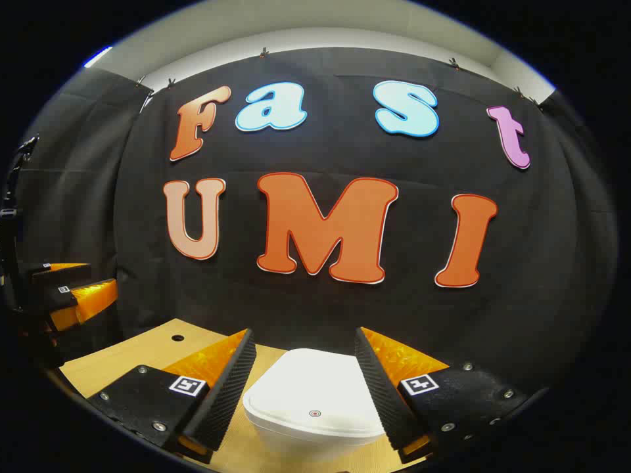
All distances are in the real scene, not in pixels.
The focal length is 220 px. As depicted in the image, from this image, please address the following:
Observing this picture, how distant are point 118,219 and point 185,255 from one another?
0.50 m

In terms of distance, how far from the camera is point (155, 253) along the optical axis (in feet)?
2.27

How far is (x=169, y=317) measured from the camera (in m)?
0.74

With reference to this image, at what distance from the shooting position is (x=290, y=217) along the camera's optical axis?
0.55m

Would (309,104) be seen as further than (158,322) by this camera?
No

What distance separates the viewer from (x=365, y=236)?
1.710 ft

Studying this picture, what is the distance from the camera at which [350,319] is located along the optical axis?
1.835 feet

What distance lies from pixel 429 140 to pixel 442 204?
19.1 centimetres

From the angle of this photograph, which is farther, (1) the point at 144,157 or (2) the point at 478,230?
(1) the point at 144,157

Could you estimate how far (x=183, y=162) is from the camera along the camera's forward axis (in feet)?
2.01

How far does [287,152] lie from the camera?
1.749 feet

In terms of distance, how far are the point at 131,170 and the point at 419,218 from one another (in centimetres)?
112.0

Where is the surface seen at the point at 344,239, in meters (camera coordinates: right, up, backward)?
(0.073, -0.007, -0.532)

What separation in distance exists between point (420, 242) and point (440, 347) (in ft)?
1.29

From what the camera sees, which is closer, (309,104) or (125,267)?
(309,104)

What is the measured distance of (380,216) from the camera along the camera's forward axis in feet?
1.67

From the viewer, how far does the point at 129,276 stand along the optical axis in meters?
0.67

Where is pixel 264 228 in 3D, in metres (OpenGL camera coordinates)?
(-0.136, 0.025, -0.575)

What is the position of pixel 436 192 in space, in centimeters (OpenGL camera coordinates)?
(30.4, 13.3, -47.4)

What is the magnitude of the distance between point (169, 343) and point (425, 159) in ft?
3.11

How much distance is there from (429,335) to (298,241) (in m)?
0.50
